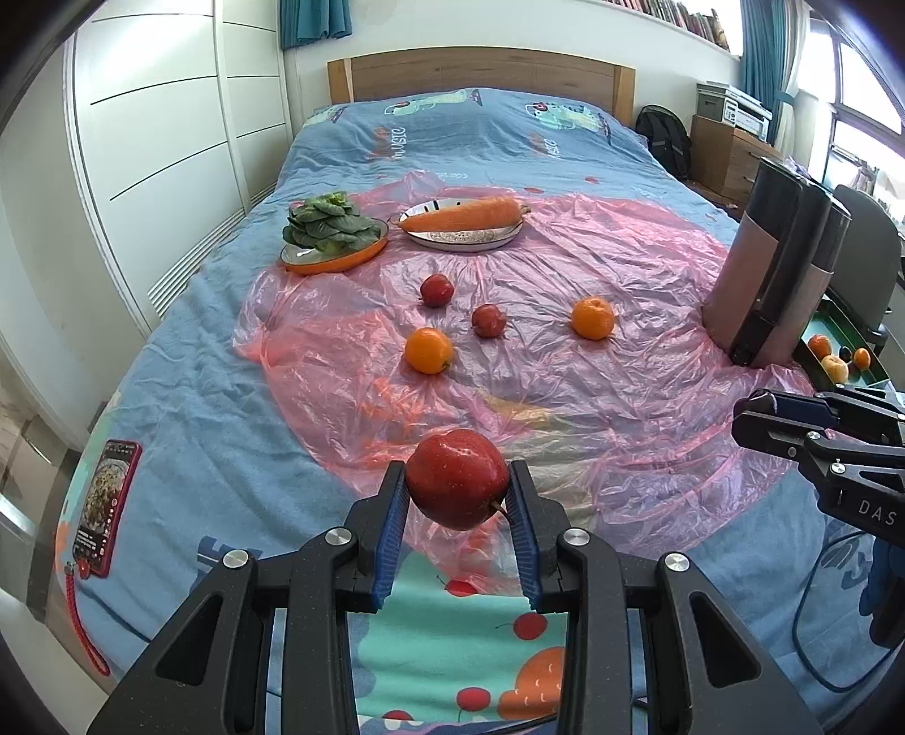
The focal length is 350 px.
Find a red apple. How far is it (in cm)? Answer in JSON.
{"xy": [456, 478], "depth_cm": 10.2}
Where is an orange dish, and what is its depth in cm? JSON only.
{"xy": [340, 262], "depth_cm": 42.8}
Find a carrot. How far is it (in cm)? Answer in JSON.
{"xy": [461, 215], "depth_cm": 46.7}
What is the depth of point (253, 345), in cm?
32.7
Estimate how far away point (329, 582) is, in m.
0.062
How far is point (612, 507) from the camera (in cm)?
21.1
